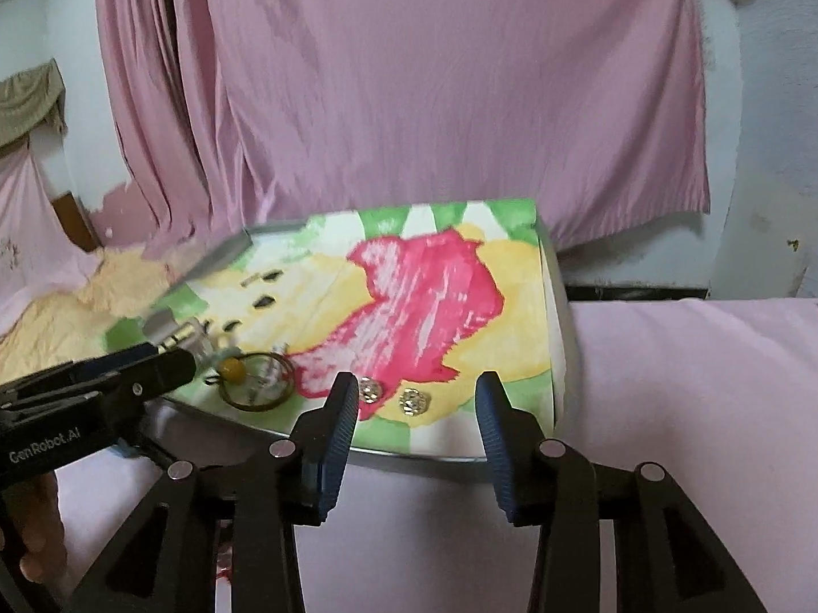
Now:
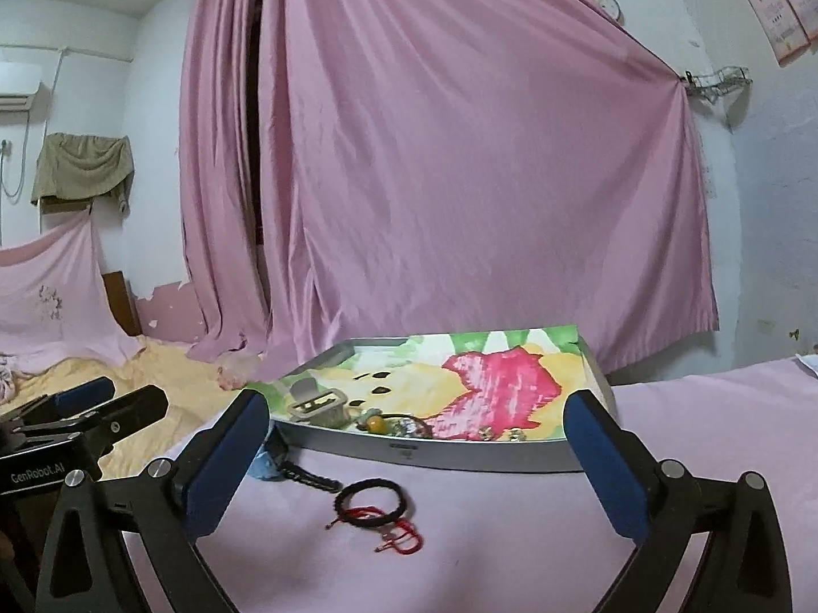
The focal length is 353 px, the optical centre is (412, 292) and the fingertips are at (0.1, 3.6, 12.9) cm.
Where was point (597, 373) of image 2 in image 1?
[555, 278]
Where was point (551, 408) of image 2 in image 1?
[481, 342]
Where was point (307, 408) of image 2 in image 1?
[170, 344]
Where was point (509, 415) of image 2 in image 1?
[416, 352]
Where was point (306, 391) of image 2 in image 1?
[162, 326]
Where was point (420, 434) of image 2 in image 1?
[284, 383]
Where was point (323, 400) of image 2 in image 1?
[183, 334]
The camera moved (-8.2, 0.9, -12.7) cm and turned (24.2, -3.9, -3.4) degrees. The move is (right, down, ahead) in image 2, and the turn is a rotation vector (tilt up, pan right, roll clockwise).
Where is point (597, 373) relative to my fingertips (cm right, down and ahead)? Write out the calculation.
In image 1: (555, 278)
Lens distortion: too large to triangulate
Depth ≈ 31.6 cm
Right of the camera ≈ 18.8 cm
Down from the camera ≈ 8.2 cm
From the fingertips = (right, down, depth) − fingertips = (18.8, 8.2, 31.6) − (0.1, 3.6, 12.9) = (18.7, 4.6, 18.7) cm
Between the fingers? no
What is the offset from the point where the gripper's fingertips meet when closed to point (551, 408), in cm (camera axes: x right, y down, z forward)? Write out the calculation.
In image 1: (481, 342)
Lens distortion: too large to triangulate
Depth ≈ 31.5 cm
Right of the camera ≈ 13.7 cm
Down from the camera ≈ 11.5 cm
From the fingertips = (right, down, depth) − fingertips = (13.7, 11.5, 31.5) − (0.1, 3.6, 12.9) = (13.6, 7.9, 18.6) cm
Between the fingers? no
